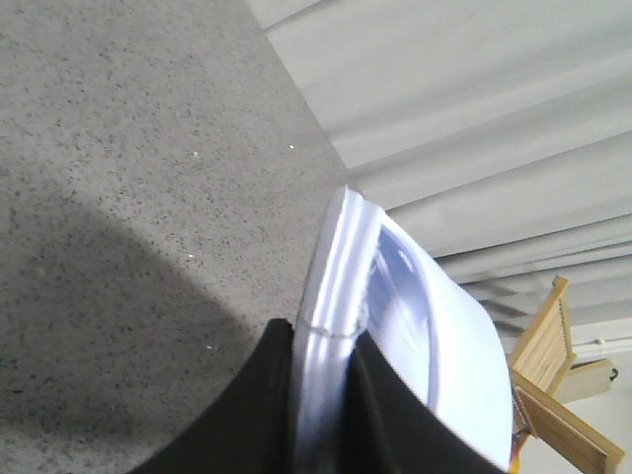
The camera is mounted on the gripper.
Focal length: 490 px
> Which of these two is further from the camera: the point at (388, 443), the point at (119, 197)?
The point at (119, 197).
> how far behind the point at (165, 388), depth-wise, is the point at (463, 269)?
Roughly 0.733 m.
> Work out how far the point at (445, 389) is from the camera's viewpoint.
Roughly 0.134 m.
> Who's closer to the camera, the point at (573, 71) or the point at (84, 269)?
The point at (84, 269).
